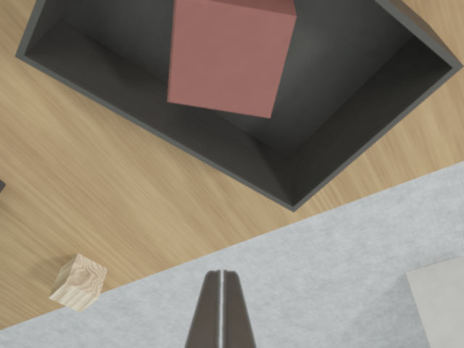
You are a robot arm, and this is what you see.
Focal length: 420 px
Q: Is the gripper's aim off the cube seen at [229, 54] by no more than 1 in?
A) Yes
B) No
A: A
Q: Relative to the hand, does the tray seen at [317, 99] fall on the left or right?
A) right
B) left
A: A
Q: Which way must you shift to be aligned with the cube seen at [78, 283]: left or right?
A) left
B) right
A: A
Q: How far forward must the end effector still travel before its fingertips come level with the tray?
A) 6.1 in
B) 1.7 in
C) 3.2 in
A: A
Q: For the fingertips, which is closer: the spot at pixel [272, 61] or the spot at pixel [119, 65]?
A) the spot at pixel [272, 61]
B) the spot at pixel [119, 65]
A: A
